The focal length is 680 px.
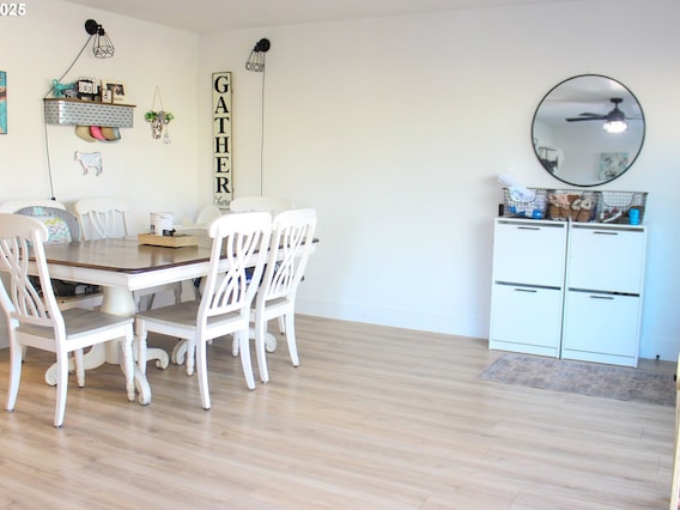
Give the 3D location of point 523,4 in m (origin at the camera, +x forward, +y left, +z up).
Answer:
(4.49, -1.22, 1.66)

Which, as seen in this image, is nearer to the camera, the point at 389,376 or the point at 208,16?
the point at 389,376

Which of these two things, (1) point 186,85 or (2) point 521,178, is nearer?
(2) point 521,178

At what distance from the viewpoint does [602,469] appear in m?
2.78

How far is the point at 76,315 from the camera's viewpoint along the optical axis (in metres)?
3.51

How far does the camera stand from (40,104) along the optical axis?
4614mm

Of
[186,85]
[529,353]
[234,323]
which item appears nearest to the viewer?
[234,323]

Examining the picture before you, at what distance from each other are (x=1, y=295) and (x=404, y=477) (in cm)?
209

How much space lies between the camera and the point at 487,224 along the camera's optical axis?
480 cm

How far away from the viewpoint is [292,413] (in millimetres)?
3353

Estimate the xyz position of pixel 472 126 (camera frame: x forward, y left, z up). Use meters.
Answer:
(4.79, -0.93, 0.91)

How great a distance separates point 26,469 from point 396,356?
2.34 metres

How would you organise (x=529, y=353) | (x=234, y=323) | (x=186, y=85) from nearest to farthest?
(x=234, y=323) < (x=529, y=353) < (x=186, y=85)

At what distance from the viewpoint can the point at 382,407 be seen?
346 cm

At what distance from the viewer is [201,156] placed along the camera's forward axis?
19.6 feet

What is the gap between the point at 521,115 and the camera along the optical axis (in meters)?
4.63

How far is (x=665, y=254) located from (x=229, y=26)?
12.1 feet

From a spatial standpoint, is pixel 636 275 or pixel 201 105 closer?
pixel 636 275

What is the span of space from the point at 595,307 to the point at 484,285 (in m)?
0.85

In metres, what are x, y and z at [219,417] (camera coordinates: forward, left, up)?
(3.30, 0.58, -0.78)

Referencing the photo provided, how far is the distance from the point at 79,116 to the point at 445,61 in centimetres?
258

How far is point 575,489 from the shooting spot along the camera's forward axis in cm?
261

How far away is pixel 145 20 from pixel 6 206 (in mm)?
1969
